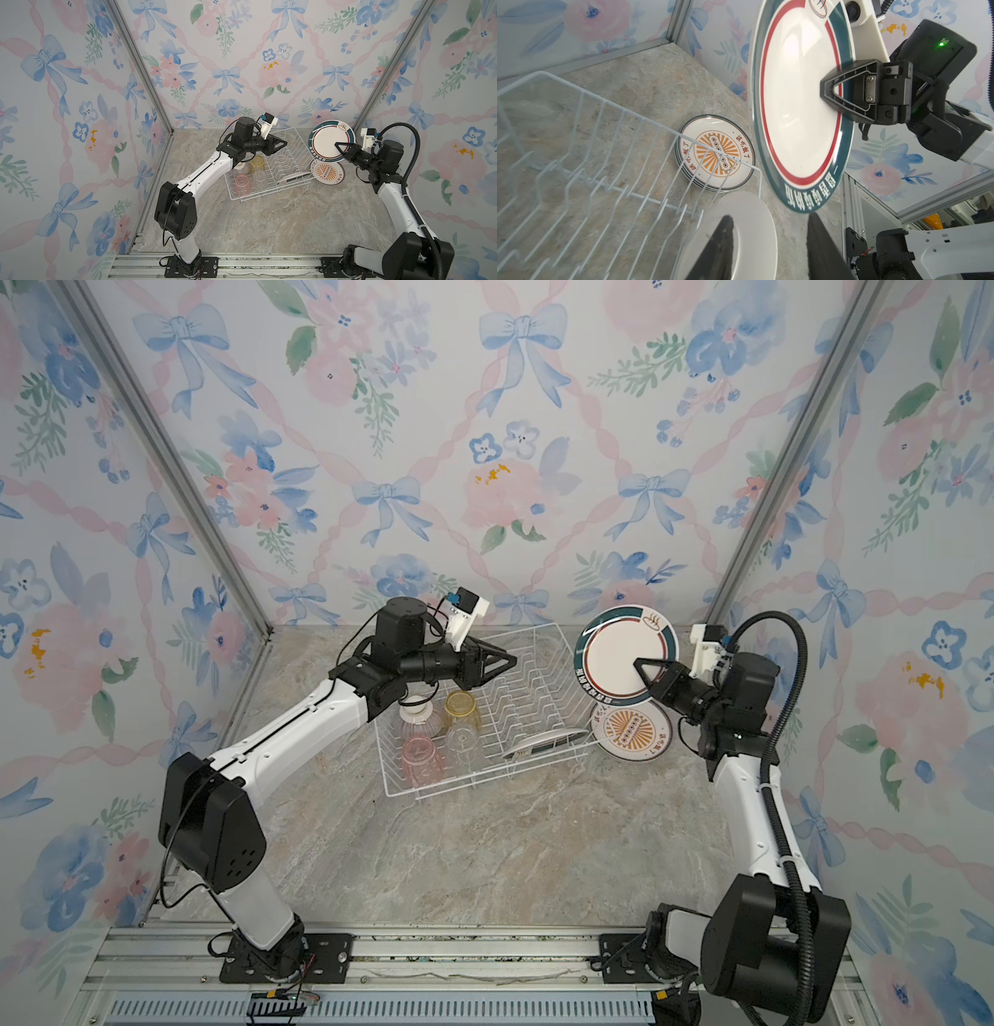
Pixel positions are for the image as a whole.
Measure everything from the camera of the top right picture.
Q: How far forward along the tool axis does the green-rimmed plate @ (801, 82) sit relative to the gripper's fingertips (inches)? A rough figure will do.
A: 4
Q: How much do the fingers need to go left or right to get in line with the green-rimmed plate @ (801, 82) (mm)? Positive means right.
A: 32
